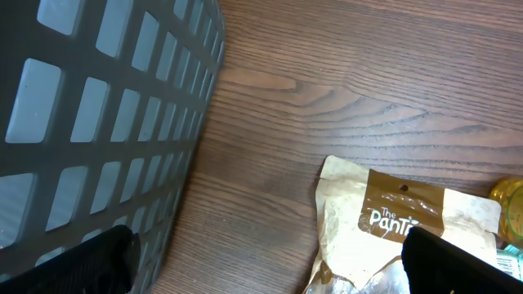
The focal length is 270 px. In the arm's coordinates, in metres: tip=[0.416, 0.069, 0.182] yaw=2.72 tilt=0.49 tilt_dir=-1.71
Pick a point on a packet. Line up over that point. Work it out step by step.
Packet: at (373, 204)
Going straight down, the gripper lands at: (286, 183)
Gap right in the picture ≈ 0.080 m
Gap up in the picture ≈ -0.013 m
Picture right, in the arm's axes = (cos(yaw), sin(yaw)) = (cos(2.72), sin(2.72)) = (-0.912, 0.409)
Picture up, in the arm's axes = (-sin(yaw), cos(yaw)) = (-0.409, -0.912)
Move = gap right × picture right + gap up × picture up = 0.080 × (-0.912, 0.409) + (-0.013) × (-0.409, -0.912) = (-0.068, 0.045) m
Target = tip + move = (0.416, 0.069) + (-0.068, 0.045) = (0.348, 0.114) m
Length of the move = √((-0.068)² + 0.045²) = 0.082 m
Lined up before the move (within 0.02 m)? 0.082 ≥ 0.02, so no
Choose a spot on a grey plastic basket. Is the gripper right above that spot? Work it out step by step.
Grey plastic basket: at (111, 62)
Going straight down, the gripper lands at: (286, 183)
Gap right in the picture ≈ -0.073 m
Gap up in the picture ≈ 0.073 m
Picture right, in the arm's axes = (cos(yaw), sin(yaw)) = (cos(2.72), sin(2.72)) = (-0.912, 0.409)
Picture up, in the arm's axes = (-sin(yaw), cos(yaw)) = (-0.409, -0.912)
Move = gap right × picture right + gap up × picture up = -0.073 × (-0.912, 0.409) + 0.073 × (-0.409, -0.912) = (0.037, -0.096) m
Target = tip + move = (0.416, 0.069) + (0.037, -0.096) = (0.453, -0.027) m
Length of the move = √(0.037² + (-0.096)²) = 0.103 m
Lined up (within 0.02 m)? 0.103 ≥ 0.02, so no
